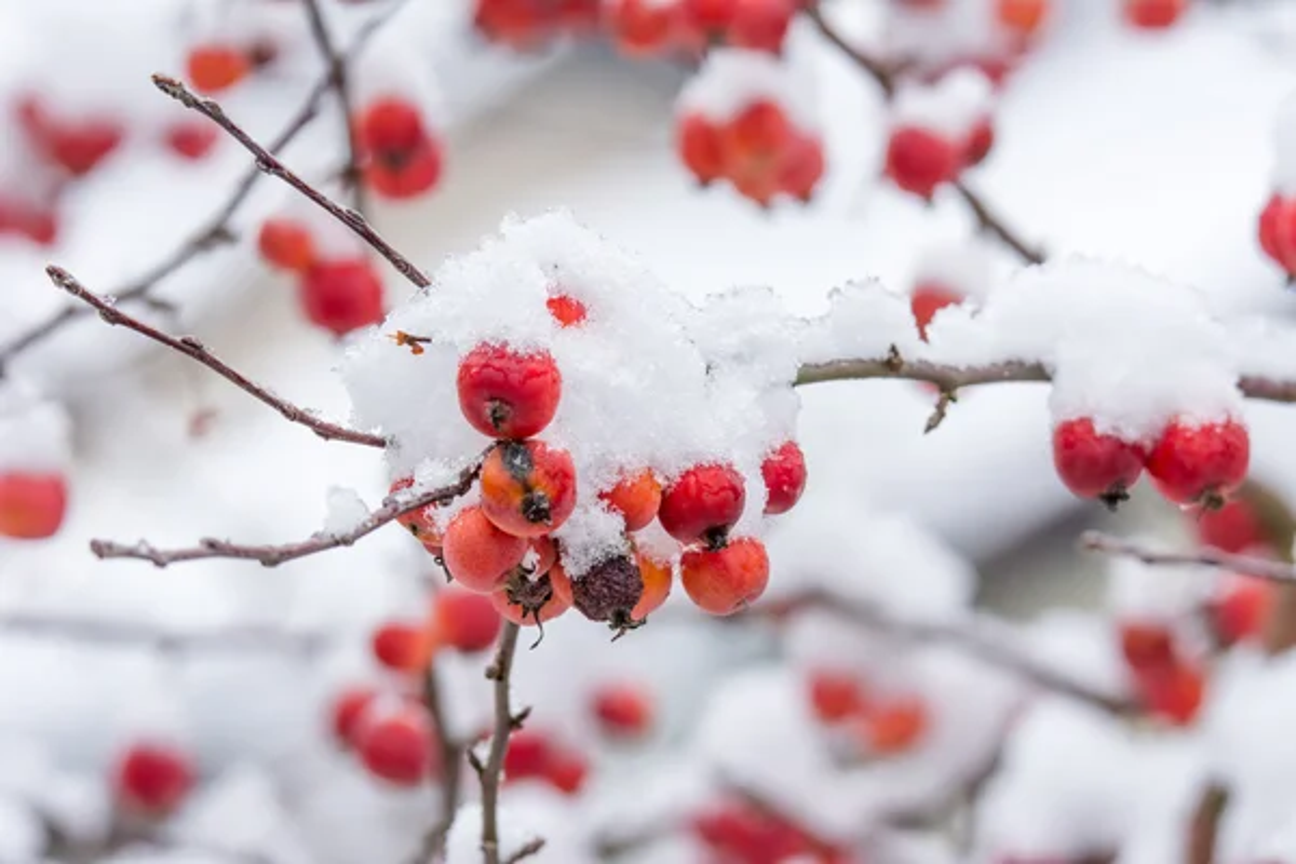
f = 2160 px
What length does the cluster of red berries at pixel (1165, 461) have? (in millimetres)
24 mm
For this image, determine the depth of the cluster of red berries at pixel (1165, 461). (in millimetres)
268 mm
